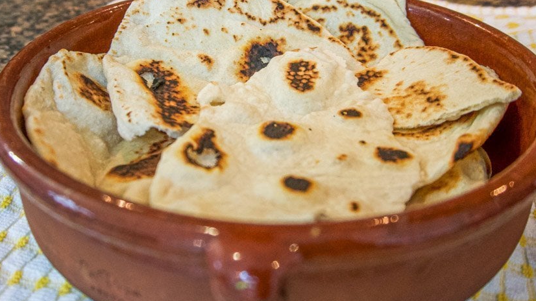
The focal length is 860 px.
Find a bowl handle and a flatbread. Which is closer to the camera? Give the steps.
Bowl handle: pixel (249, 271), depth ≈ 32.8 cm
Flatbread: pixel (289, 150), depth ≈ 41.5 cm
Depths: 32.8 < 41.5
Answer: bowl handle
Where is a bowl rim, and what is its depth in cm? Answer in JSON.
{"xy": [191, 229], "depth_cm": 33.6}
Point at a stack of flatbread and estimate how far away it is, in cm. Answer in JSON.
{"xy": [273, 93], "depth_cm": 47.7}
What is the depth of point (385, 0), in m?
0.57
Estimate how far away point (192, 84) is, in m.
0.50
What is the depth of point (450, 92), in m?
0.47
